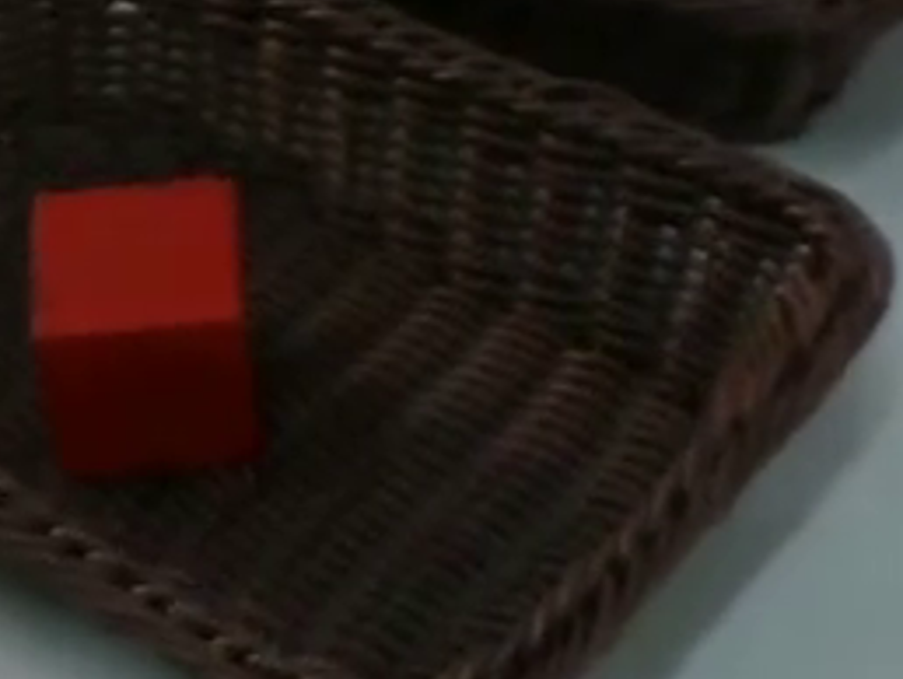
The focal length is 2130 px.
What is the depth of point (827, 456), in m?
0.534
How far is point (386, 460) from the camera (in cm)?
52.2
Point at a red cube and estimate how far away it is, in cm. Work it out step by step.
Position in the image: (138, 264)
Endpoints: (129, 188), (152, 470)
Apparent size = sqrt((152 - 129)^2 + (470 - 188)^2) = 283 px
Actual size ≈ 6.8 cm
Depth = focal length * actual size / apparent size = 2130 * 6.8 / 283 = 51.2 cm
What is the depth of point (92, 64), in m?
0.610
